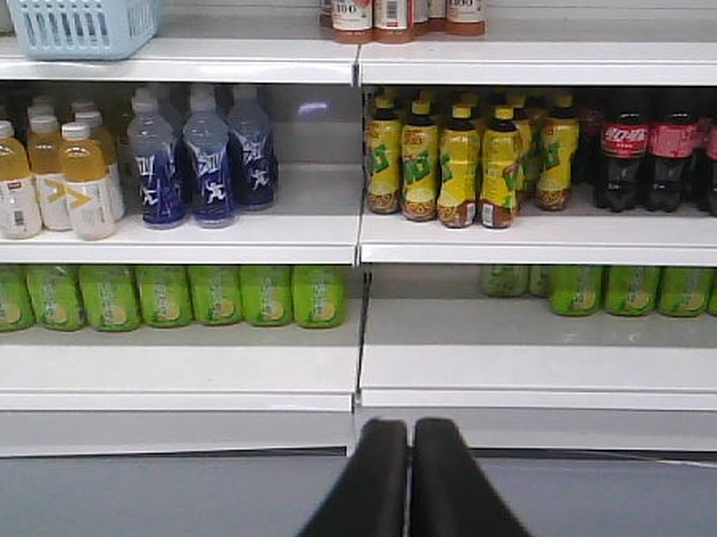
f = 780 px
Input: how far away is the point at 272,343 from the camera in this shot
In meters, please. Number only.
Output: 1.496
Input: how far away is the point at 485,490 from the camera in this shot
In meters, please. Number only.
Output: 0.091
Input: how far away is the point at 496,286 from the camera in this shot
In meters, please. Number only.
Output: 1.611
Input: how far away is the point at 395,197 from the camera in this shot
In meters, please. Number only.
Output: 1.380
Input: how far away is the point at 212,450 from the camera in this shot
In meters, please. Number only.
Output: 1.456
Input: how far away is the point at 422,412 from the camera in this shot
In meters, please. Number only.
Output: 1.364
